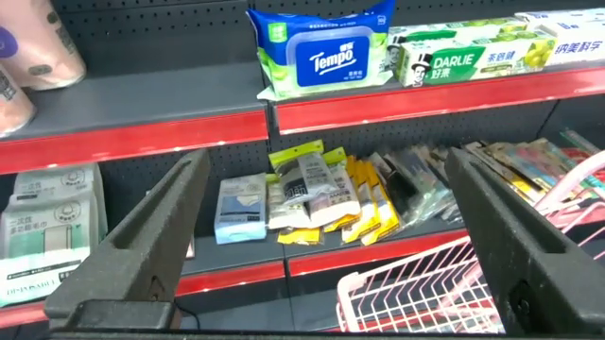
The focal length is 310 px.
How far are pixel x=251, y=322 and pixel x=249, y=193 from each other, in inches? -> 18.5 in.
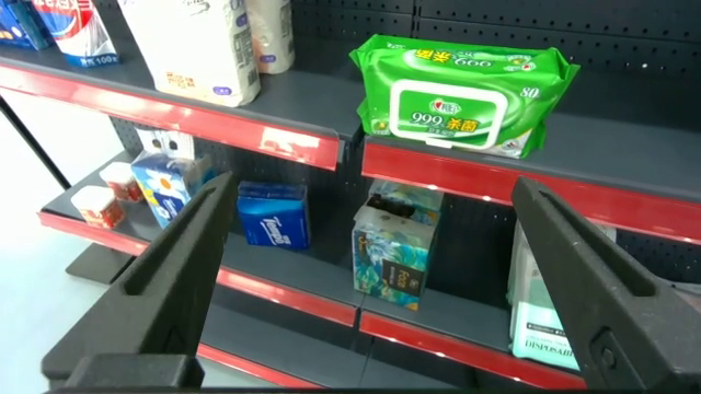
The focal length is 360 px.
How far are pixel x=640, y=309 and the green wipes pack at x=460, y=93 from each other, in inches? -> 12.2 in.
